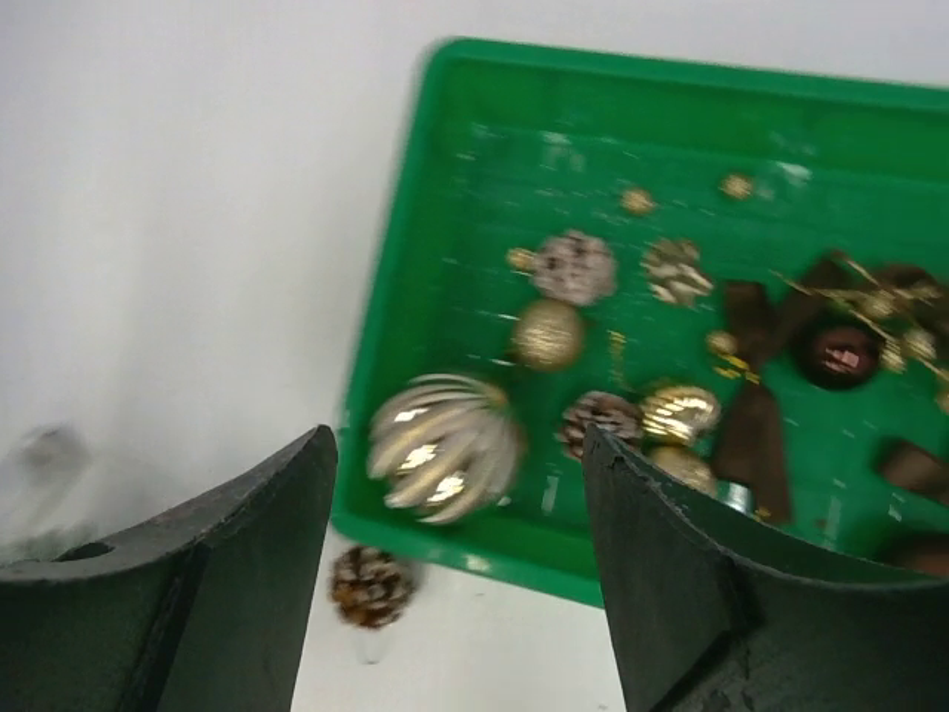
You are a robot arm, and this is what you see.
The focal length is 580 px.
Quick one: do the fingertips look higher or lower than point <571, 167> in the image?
In the image, the fingertips appear lower than point <571, 167>.
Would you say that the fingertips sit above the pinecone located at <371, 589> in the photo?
Yes.
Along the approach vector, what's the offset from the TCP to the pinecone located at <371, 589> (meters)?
The remaining forward travel before the fingers are even with the pinecone located at <371, 589> is 0.018 m.
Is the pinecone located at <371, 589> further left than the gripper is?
Yes.
